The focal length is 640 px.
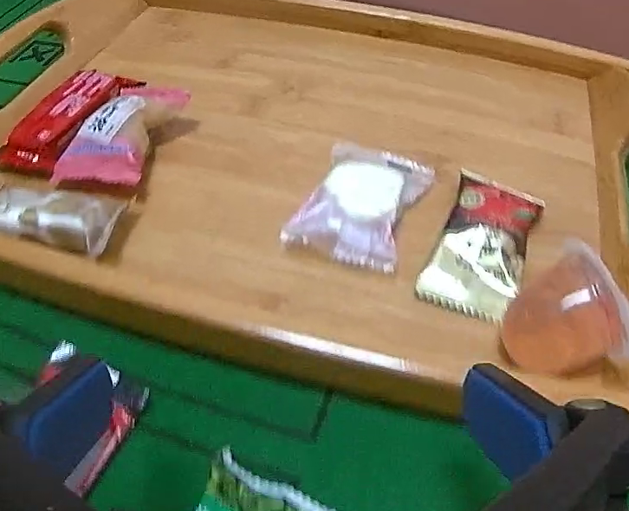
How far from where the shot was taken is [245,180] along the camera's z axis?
0.290 metres

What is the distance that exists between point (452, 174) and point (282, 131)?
0.086 m

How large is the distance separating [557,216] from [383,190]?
8.5 centimetres

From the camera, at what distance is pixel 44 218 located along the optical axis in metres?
0.249

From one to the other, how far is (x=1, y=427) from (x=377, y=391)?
0.146m

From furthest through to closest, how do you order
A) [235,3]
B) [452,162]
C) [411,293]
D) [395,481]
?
[235,3] > [452,162] > [411,293] > [395,481]

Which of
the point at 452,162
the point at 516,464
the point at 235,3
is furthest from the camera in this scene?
the point at 235,3

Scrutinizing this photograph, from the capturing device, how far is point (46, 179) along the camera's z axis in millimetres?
285

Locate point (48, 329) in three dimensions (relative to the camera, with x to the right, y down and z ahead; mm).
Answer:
(-105, 31, 241)

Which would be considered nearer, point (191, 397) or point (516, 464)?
point (516, 464)

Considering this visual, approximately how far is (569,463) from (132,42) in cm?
37.2

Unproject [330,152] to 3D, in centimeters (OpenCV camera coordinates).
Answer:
(0.8, -4.9, 30.4)

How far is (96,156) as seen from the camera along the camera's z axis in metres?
0.270

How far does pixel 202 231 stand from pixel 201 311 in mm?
59

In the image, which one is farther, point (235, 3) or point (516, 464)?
point (235, 3)

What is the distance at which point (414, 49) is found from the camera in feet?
1.227

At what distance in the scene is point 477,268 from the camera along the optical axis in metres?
0.246

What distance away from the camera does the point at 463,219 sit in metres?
0.260

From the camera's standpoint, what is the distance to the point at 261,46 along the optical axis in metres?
0.374

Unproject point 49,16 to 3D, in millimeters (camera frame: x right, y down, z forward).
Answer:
(-160, -143, 348)

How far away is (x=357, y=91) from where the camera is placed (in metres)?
0.342

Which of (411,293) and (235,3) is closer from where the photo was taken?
(411,293)

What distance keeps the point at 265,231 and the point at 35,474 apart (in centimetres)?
20.0
